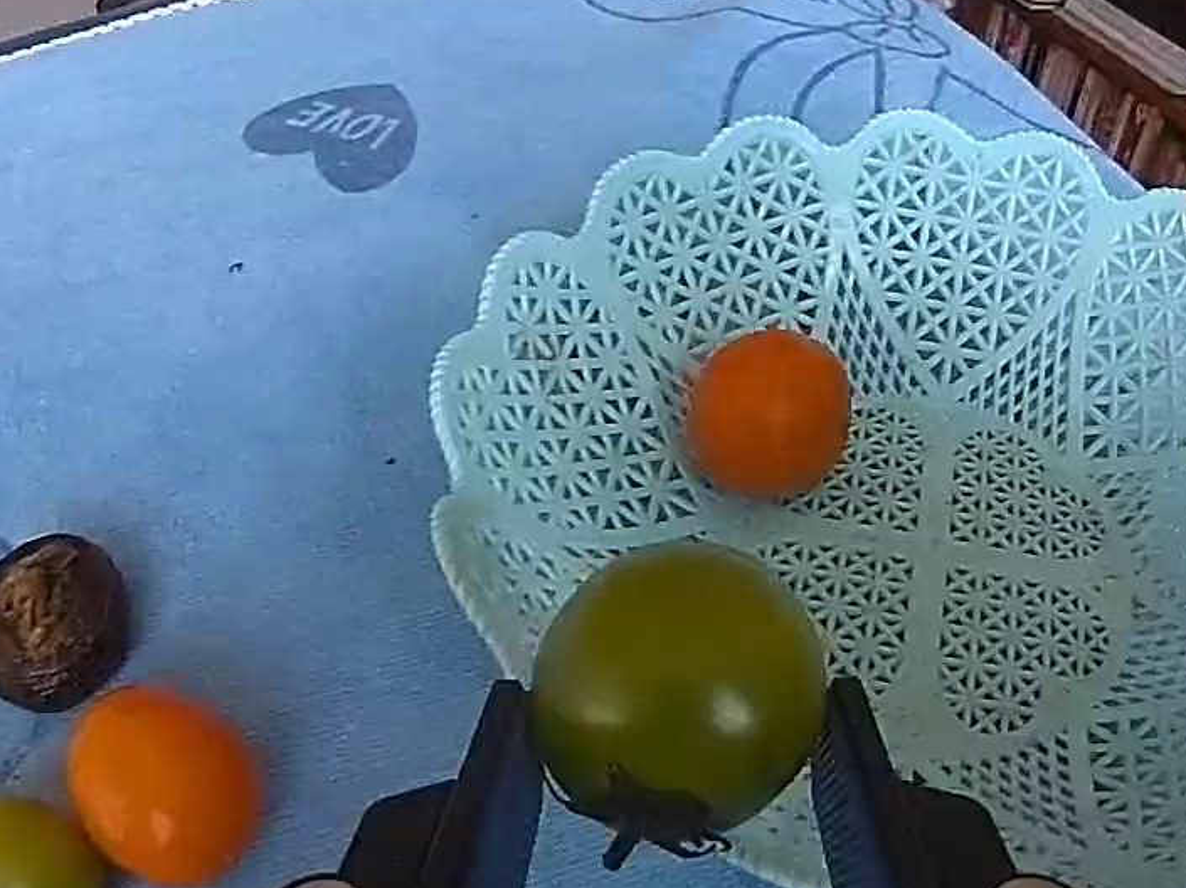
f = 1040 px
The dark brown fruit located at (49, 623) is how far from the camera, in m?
Close to 0.188 m.
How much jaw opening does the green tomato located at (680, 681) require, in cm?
Just about 3.4 cm.
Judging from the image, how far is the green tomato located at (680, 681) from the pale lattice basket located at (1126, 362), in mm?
I'd say 200 mm.
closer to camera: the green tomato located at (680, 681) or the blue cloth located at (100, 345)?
The green tomato, by the look of it.
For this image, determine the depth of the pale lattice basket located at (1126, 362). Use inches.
10.2 in from the camera.
